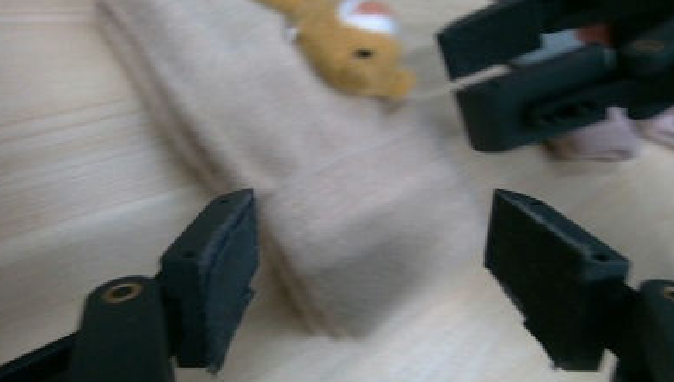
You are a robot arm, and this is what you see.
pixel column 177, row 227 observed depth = 0.130 metres
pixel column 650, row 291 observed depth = 0.063 metres
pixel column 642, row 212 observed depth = 0.246 metres
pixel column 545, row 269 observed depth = 0.078 metres
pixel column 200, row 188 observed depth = 0.138 metres
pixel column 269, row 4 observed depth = 0.135 metres
